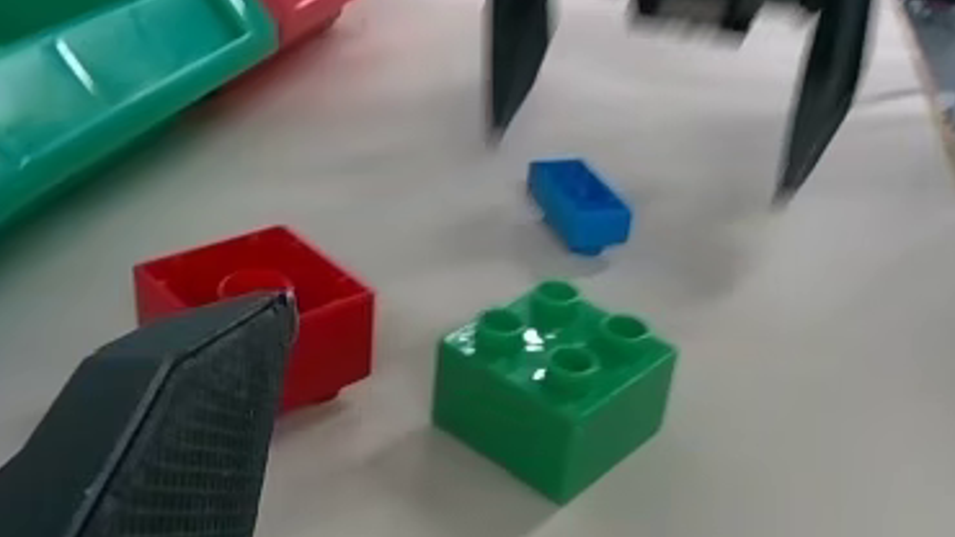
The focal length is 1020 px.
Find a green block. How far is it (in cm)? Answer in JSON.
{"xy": [553, 383], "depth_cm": 17.7}
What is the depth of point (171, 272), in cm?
18.9
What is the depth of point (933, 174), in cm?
33.8
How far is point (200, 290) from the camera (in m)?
0.191
